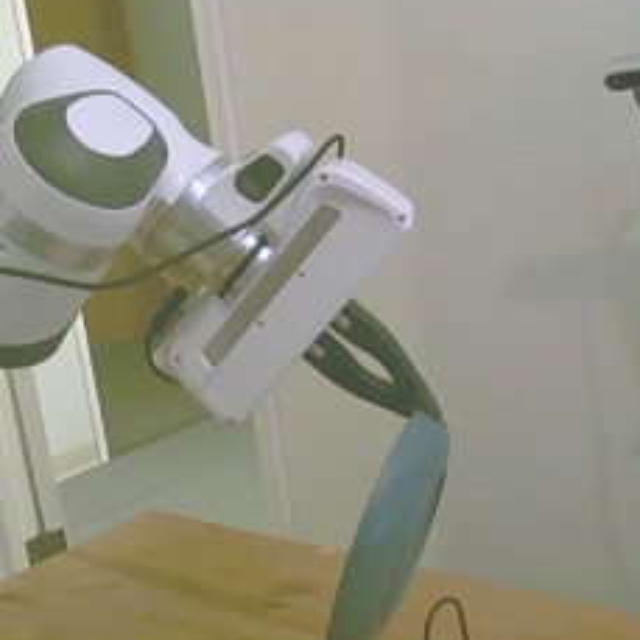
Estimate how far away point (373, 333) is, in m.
0.734
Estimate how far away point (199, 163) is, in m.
0.706
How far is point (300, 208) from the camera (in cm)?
70.5
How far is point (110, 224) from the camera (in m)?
0.631
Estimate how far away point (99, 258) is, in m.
0.652
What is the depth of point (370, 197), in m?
0.694
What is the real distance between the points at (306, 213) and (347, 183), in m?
0.037
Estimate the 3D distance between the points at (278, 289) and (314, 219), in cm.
5.3
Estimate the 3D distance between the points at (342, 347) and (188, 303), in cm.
11.1
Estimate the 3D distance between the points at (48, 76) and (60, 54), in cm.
2.4
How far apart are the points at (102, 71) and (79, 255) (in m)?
0.143
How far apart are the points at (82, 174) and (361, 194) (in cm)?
17.9
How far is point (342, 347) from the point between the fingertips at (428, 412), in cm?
7.5
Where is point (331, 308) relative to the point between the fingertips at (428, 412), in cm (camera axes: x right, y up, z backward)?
-6.8, 6.9, 2.9
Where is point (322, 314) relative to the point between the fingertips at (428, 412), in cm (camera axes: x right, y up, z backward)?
-7.3, 6.6, 2.8
